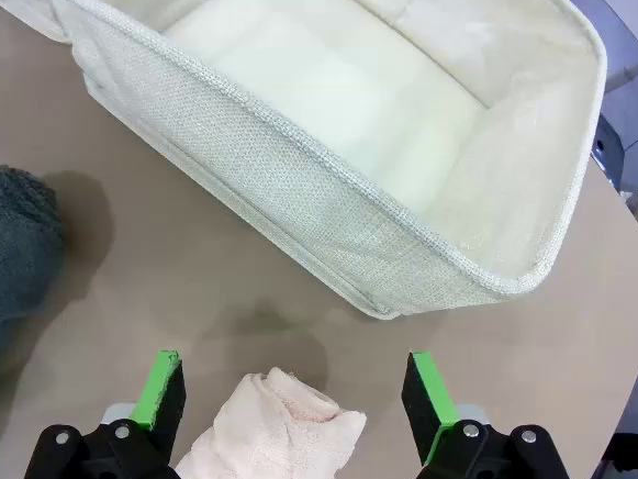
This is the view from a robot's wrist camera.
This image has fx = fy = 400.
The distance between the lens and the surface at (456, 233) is 22cm.
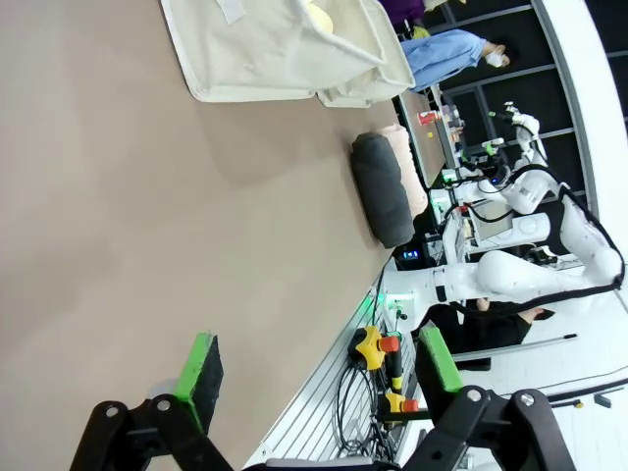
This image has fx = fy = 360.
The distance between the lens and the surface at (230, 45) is 28cm.
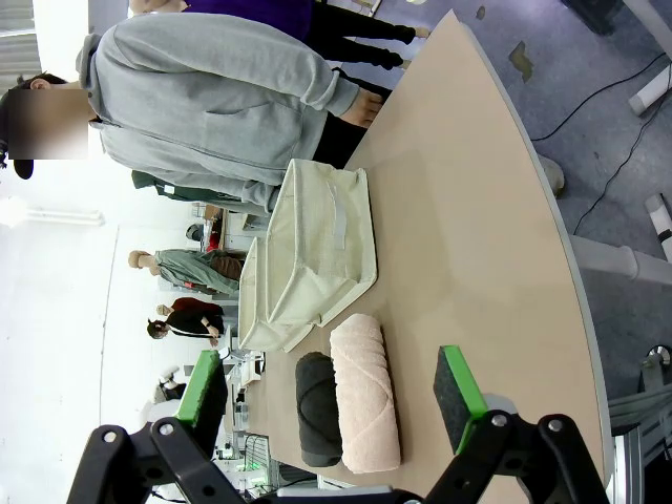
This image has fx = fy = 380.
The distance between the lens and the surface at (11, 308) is 347cm.
